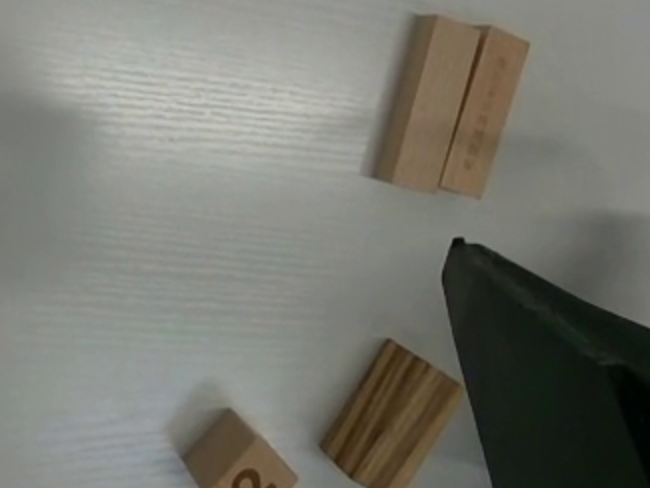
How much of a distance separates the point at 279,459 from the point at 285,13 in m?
0.18

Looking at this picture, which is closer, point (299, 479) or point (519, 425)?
point (519, 425)

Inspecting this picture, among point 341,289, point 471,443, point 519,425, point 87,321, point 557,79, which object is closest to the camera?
point 519,425

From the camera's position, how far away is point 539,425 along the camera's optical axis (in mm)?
108

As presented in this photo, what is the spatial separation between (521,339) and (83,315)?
0.23 metres

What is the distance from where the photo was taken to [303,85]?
1.061 ft

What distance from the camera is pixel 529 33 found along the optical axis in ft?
1.22

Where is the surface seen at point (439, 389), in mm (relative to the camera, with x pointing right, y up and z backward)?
(49, -62, -357)

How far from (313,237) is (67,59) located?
0.422 feet

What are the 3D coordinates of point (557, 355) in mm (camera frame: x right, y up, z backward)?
(28, -13, -101)

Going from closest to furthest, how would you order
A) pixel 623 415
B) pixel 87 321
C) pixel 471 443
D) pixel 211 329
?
pixel 623 415 → pixel 87 321 → pixel 211 329 → pixel 471 443

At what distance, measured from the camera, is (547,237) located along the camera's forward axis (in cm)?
40.6

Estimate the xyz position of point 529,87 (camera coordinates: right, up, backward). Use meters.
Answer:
(0.097, 0.075, -0.379)

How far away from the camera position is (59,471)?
31.3 centimetres

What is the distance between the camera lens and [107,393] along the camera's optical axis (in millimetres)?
315

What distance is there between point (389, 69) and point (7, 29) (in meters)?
0.16

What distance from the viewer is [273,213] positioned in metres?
0.33

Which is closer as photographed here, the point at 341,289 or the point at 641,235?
the point at 341,289

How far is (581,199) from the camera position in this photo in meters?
0.41

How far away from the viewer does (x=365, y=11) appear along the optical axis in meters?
0.33

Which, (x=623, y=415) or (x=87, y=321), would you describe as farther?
(x=87, y=321)

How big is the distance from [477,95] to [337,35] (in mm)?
70

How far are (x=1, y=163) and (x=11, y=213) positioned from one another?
0.02m
